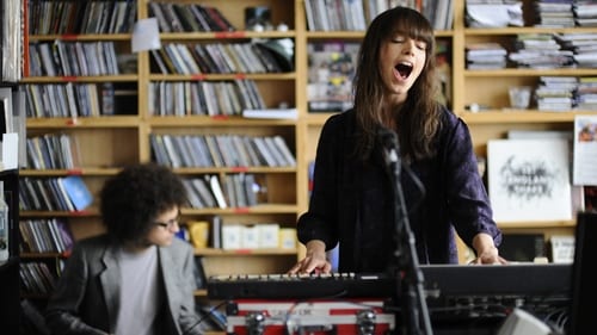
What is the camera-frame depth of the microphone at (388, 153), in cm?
281.6
